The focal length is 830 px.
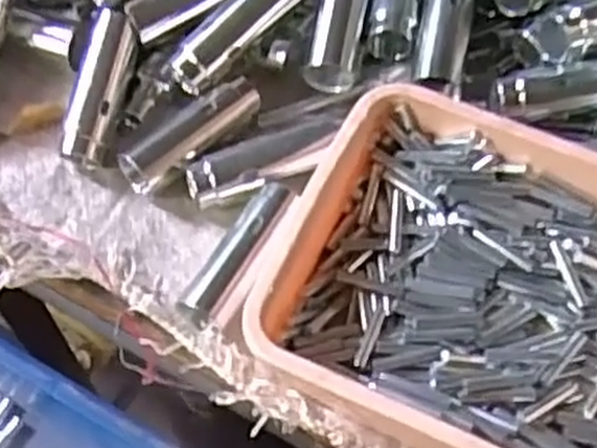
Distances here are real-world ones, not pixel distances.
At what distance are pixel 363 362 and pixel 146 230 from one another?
0.376 ft

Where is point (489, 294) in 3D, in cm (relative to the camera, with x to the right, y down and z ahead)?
(7.8, 2.9, 34.2)

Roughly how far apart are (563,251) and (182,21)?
0.652 ft

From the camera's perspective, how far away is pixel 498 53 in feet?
1.34

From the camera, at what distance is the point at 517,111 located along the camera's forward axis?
36.6cm

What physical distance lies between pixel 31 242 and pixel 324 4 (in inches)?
6.82

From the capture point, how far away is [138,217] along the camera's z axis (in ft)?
1.22

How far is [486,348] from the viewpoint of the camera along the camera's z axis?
13.07 inches

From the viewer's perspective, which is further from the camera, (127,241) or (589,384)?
(127,241)

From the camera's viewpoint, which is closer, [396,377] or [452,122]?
[396,377]

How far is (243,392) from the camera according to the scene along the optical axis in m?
0.33

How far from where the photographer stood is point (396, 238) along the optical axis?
34.6cm

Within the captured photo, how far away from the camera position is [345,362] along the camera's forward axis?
0.33 meters

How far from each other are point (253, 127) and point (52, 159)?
0.10 meters

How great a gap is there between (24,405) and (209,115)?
0.37 meters

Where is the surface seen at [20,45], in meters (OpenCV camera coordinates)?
(-0.135, -0.087, 0.398)

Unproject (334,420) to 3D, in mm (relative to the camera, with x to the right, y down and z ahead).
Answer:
(14, 77, 325)

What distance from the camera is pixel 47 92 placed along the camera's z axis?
405 millimetres

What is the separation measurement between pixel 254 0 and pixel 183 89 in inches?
2.08

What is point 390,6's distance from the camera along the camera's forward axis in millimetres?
392
